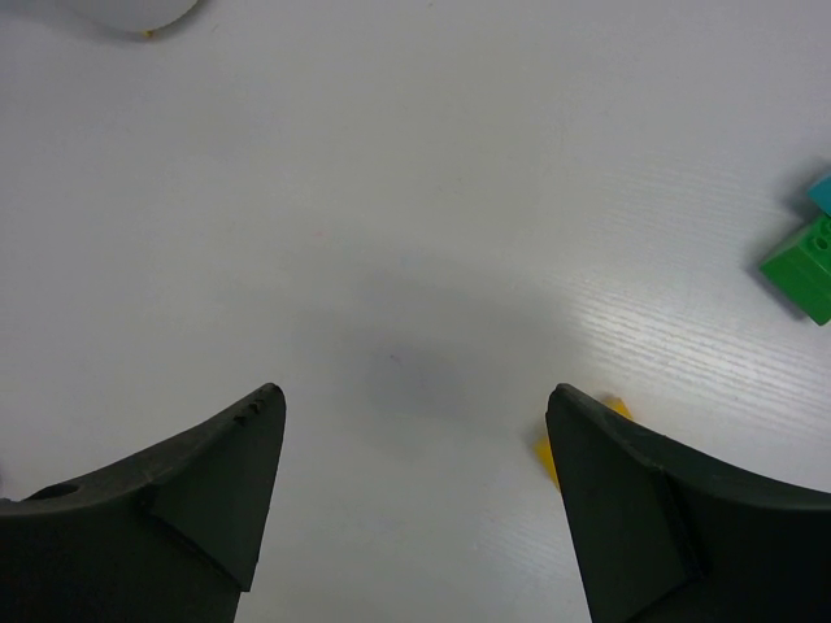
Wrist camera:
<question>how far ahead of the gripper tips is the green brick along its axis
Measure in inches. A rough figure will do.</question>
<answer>about 5 inches</answer>
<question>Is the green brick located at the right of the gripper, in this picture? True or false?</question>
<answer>true</answer>
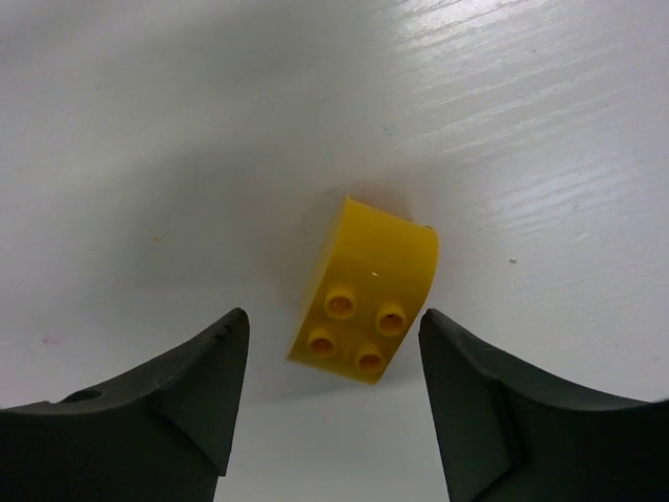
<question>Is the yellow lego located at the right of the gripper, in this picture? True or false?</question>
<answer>true</answer>
